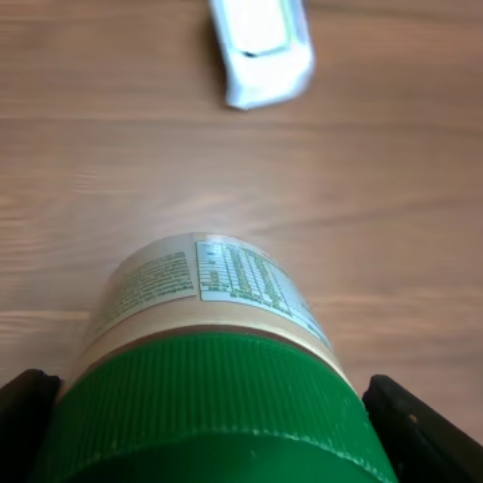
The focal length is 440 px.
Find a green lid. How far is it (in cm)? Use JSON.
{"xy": [212, 407], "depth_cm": 6.9}
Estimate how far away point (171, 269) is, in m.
0.11
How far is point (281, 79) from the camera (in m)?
0.49
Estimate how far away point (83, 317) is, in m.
0.46
